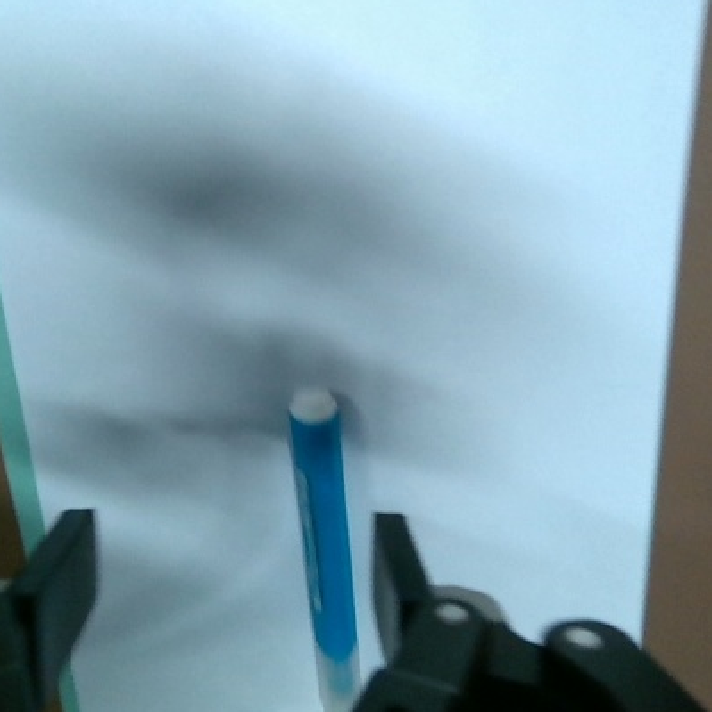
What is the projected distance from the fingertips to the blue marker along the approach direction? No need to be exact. ~7 cm
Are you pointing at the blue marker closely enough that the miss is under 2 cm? no
